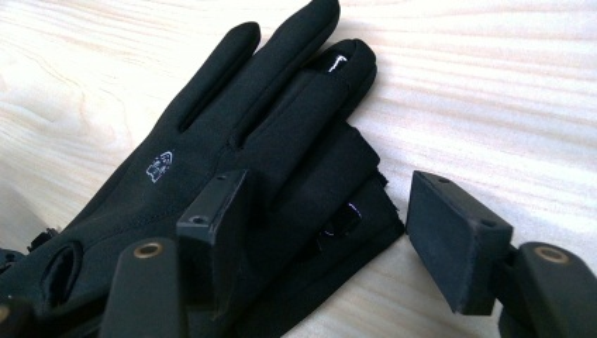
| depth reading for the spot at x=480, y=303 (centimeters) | 7 |
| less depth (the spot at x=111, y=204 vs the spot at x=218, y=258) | spot at x=218, y=258 |
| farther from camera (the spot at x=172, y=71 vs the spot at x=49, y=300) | spot at x=172, y=71 |
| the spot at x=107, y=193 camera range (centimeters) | 12 |
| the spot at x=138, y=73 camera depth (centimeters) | 19 |
